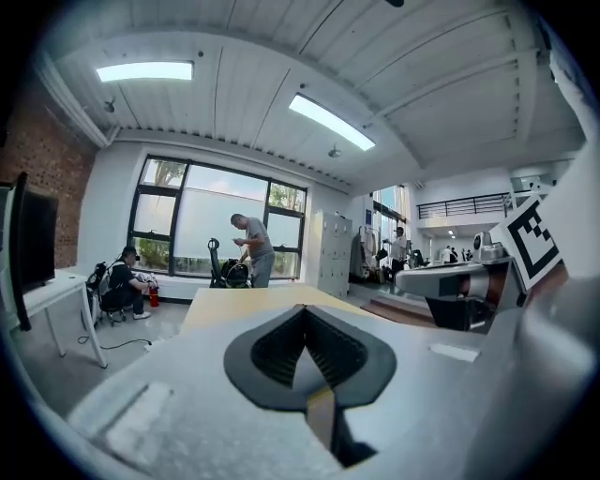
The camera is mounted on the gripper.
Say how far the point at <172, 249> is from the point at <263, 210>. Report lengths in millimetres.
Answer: About 1886 millimetres.
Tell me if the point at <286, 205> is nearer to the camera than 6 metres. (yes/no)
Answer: Yes.
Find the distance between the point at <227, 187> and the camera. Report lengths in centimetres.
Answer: About 250.5 centimetres.
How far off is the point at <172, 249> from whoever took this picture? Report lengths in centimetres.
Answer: About 194.2 centimetres.
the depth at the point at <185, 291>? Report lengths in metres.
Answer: About 1.828 metres.
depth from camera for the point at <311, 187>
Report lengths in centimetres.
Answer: About 311.6 centimetres.
